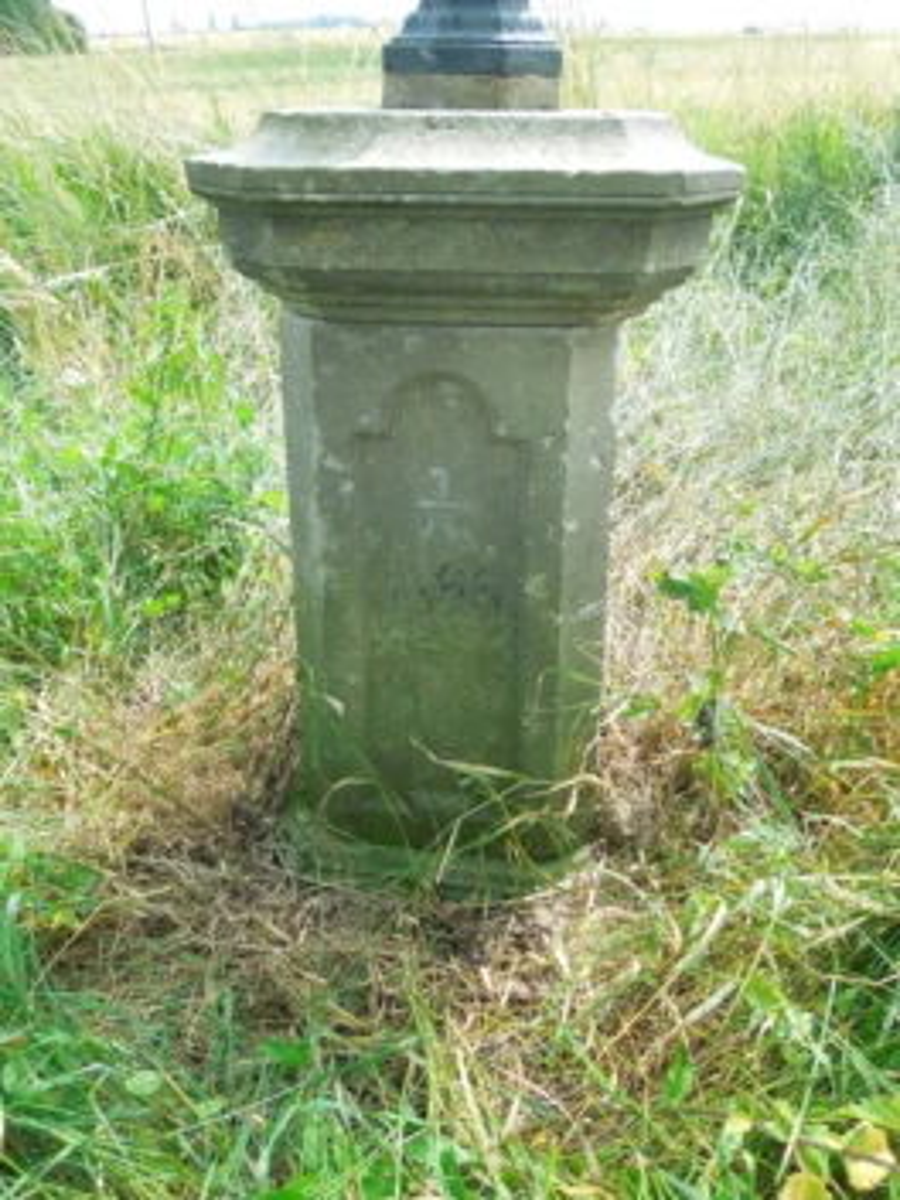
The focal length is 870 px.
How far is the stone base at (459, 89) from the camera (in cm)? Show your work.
Opposite edges: (381, 91), (560, 94)
Real size ≈ 27.3 cm
Apparent size = √((560 − 381)² + (94 − 91)²) = 179 px
Depth = focal length × real size ÷ apparent size = 870 × 27.3 ÷ 179 = 132.7 cm
